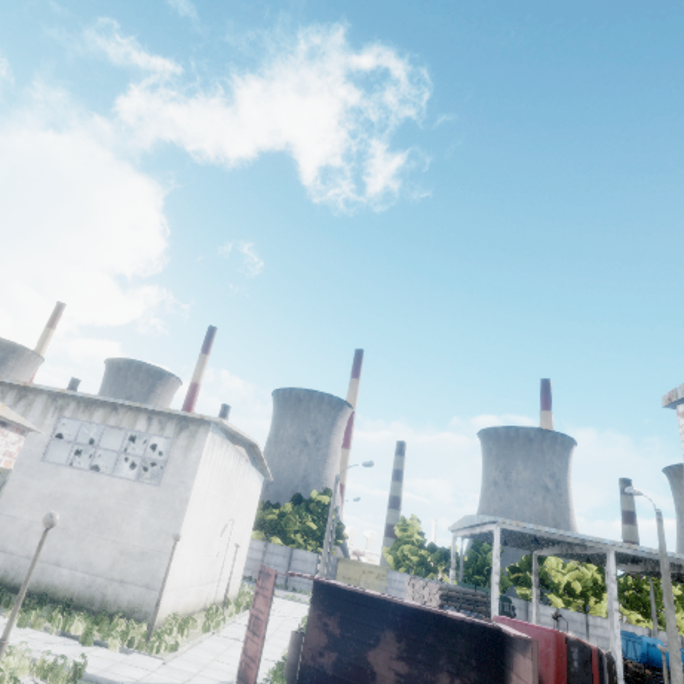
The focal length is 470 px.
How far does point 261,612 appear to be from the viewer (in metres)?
13.6

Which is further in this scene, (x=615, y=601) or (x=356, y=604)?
(x=615, y=601)

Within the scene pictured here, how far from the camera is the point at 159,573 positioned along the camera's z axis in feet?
59.2

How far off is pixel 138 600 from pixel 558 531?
26.4 metres

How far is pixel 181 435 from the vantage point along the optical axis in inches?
796

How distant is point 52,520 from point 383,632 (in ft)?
30.3

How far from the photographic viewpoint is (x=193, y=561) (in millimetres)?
21038

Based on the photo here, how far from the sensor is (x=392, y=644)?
13.1 meters

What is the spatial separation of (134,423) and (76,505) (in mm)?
3925

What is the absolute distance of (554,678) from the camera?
41.8ft

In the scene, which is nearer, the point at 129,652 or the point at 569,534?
the point at 129,652

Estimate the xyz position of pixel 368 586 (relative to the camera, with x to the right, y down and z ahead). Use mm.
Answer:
(2566, 27798, 55404)

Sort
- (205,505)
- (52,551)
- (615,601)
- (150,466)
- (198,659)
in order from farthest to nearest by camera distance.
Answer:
(150,466) > (615,601) > (205,505) > (52,551) > (198,659)

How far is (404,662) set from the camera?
1279 cm

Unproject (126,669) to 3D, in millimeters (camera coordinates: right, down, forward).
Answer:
(-5824, 8785, 12440)

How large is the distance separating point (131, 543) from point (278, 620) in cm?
1209

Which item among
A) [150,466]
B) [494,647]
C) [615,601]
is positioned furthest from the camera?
[150,466]

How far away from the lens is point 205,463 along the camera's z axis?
20.6 metres

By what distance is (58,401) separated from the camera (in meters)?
20.7

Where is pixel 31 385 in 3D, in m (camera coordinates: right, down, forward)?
(-14.41, 2.04, 20.58)

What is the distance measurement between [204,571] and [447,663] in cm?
1459

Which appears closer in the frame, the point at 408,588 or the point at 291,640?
the point at 291,640

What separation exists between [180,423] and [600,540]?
27915mm
